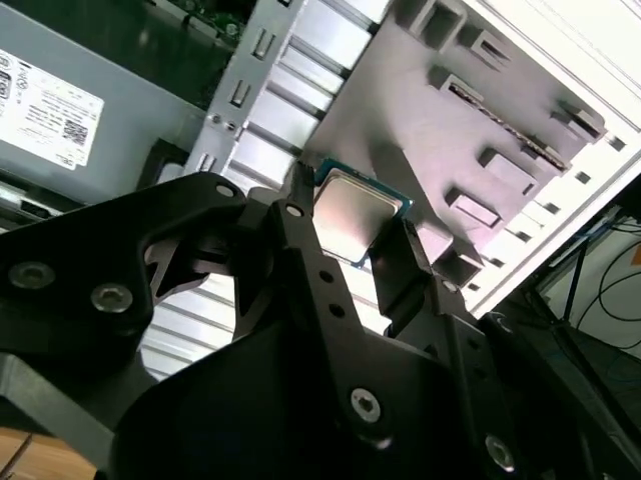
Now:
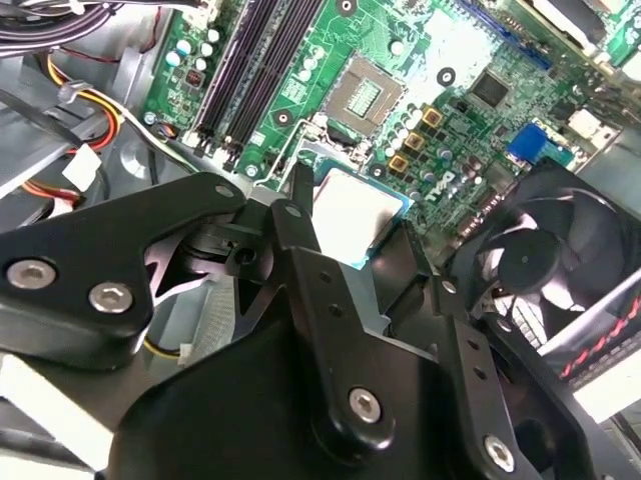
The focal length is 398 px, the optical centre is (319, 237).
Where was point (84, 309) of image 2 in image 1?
on the gripper
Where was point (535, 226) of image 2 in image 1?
out of view
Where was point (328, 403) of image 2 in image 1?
on the gripper
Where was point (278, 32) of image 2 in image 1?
out of view
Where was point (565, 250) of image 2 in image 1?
out of view
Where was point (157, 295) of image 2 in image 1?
on the gripper
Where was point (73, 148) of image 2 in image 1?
out of view
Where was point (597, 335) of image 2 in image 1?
out of view
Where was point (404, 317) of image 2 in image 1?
on the gripper
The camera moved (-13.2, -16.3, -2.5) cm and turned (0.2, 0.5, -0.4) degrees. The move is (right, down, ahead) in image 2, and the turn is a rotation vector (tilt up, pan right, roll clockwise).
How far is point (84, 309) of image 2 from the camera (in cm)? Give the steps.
In image 1: it moves with the camera, so can't triangulate
Depth ≈ 6.1 cm
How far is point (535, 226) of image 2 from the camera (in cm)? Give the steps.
In image 1: out of view, so can't triangulate
Depth ≈ 21.6 cm
